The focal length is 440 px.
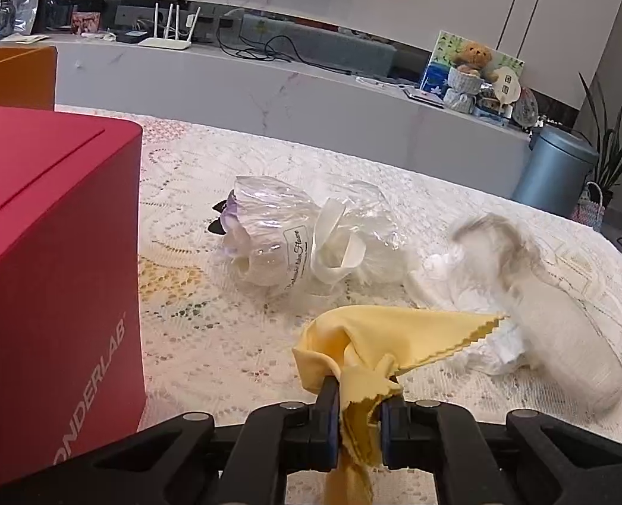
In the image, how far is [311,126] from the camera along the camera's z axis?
60.55 inches

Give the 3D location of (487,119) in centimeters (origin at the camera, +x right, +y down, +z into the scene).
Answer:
(65.3, -51.6, 152.8)

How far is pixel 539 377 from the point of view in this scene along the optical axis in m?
0.224

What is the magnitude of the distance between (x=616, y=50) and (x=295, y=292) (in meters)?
1.994

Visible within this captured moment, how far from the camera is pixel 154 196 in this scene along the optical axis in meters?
0.336

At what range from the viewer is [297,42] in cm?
161.6

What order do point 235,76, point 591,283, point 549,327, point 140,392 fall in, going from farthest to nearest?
1. point 235,76
2. point 591,283
3. point 549,327
4. point 140,392

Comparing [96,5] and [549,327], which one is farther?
[96,5]

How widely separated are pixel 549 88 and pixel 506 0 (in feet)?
1.394

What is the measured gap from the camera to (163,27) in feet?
5.028

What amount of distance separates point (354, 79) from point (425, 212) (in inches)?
49.61

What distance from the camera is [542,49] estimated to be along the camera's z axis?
149.5 cm

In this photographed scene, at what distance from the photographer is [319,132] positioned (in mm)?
1548

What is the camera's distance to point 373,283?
0.252 metres

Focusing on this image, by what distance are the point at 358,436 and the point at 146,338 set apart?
0.137 metres

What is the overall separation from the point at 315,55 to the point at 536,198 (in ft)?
3.299

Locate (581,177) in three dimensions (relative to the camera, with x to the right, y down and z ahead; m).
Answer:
(0.931, -0.276, 1.318)

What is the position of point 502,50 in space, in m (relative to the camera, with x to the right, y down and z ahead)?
(0.742, -0.831, 1.531)

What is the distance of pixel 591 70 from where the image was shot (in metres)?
1.503

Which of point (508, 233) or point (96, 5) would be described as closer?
point (508, 233)

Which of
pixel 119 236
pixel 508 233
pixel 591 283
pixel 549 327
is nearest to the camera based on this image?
pixel 119 236

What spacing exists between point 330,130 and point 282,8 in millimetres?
548

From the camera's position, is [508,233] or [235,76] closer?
[508,233]
